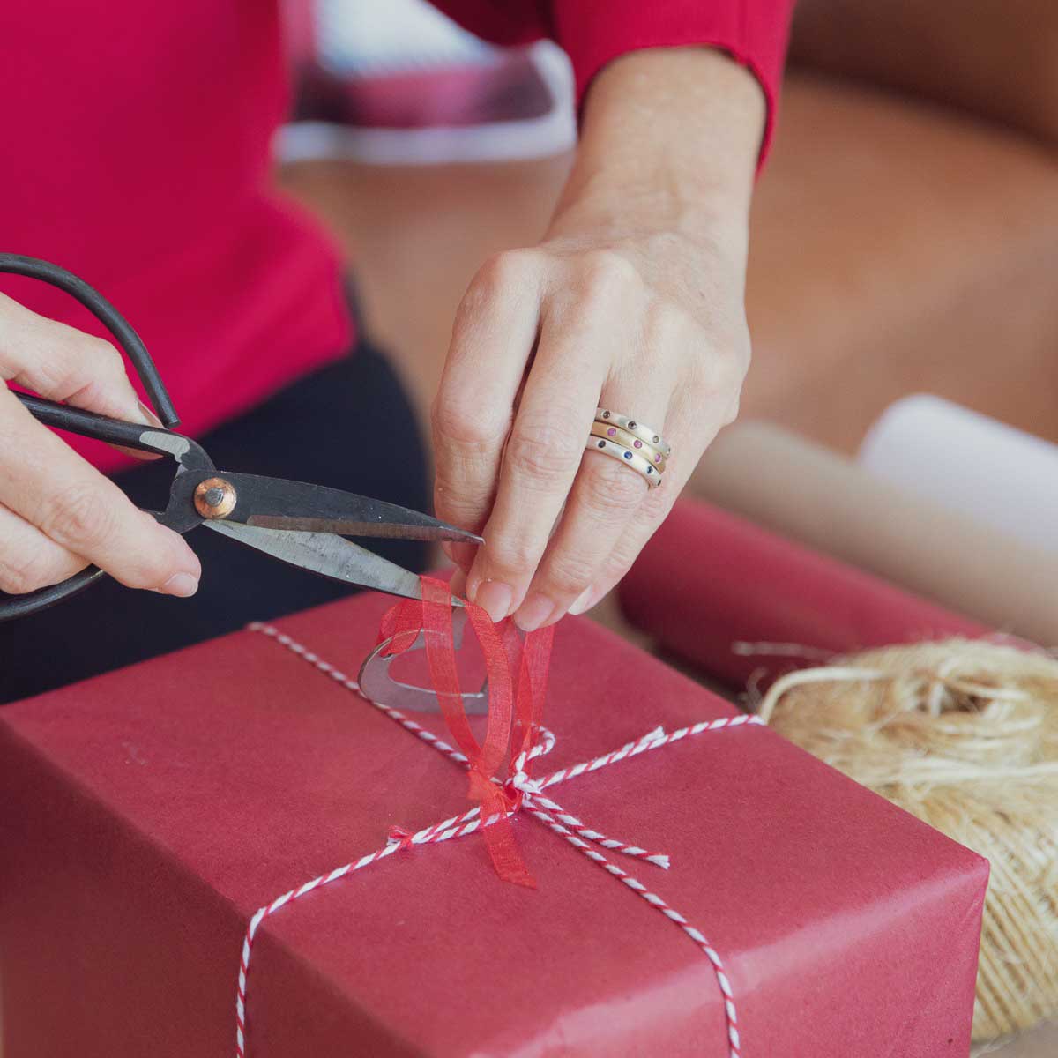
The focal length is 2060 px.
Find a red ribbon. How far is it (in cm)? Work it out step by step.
Location: (503, 704)
Edges: (443, 581), (535, 883)
Span in the image = sqrt((535 - 443)**2 + (883 - 581)**2) = 316 px
Physical span ~ 8.7 cm
Depth = focal length * physical span / span in the image = 2060 * 8.7 / 316 = 56.7 cm
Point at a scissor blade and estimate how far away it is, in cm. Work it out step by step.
Location: (330, 511)
Edges: (220, 475), (480, 539)
Span in the image = sqrt((480 - 220)**2 + (539 - 475)**2) = 268 px
Physical span ~ 7.3 cm
Depth = focal length * physical span / span in the image = 2060 * 7.3 / 268 = 56.1 cm
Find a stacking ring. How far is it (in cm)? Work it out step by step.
Location: (634, 429)
Edges: (596, 408), (671, 450)
Span in the image = sqrt((671 - 596)**2 + (450 - 408)**2) = 86 px
Physical span ~ 2.3 cm
Depth = focal length * physical span / span in the image = 2060 * 2.3 / 86 = 55.1 cm
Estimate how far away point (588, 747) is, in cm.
58.9
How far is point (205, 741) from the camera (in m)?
0.583
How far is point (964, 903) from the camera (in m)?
0.550
